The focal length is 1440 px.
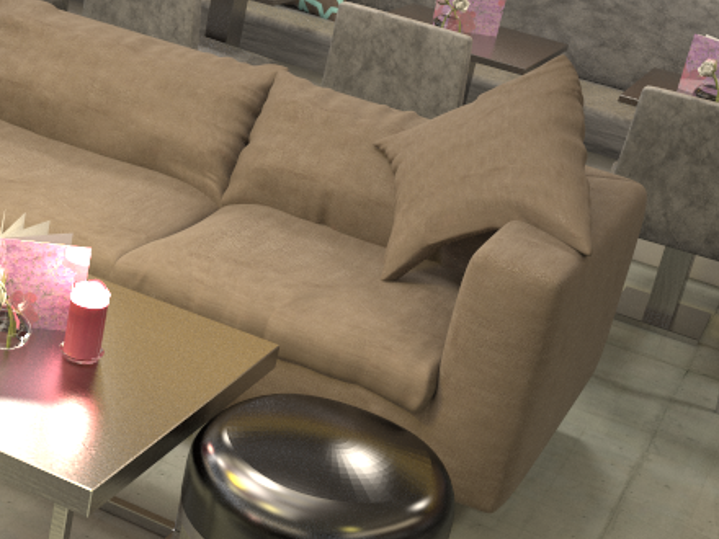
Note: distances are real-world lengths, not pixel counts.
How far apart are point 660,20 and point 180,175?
2138 millimetres

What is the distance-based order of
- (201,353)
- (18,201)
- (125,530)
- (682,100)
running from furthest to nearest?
(682,100)
(18,201)
(125,530)
(201,353)

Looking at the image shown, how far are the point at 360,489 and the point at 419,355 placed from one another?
0.67m

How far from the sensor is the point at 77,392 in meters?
2.25

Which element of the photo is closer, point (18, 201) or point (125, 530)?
point (125, 530)

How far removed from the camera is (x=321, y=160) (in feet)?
10.5

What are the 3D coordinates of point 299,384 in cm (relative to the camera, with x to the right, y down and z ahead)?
(-12, 22, 282)

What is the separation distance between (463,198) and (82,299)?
0.92 metres

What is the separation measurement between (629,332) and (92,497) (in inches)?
96.9

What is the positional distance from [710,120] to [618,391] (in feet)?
2.37

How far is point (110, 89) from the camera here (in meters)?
3.35

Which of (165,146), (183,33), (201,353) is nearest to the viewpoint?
(201,353)

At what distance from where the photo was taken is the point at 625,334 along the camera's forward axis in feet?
13.7

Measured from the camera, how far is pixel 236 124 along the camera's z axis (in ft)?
10.9

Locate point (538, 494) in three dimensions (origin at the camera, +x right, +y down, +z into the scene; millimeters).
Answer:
(381, 483, 3171)

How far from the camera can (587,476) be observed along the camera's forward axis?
10.8ft

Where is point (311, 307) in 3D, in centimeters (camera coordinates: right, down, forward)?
(-10, 8, 284)

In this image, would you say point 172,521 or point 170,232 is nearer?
point 172,521

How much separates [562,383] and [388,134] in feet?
2.24

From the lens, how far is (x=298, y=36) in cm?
488

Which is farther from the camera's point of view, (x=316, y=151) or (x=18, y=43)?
(x=18, y=43)

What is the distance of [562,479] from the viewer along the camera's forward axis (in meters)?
3.26

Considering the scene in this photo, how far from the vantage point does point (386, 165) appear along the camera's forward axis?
10.4 feet
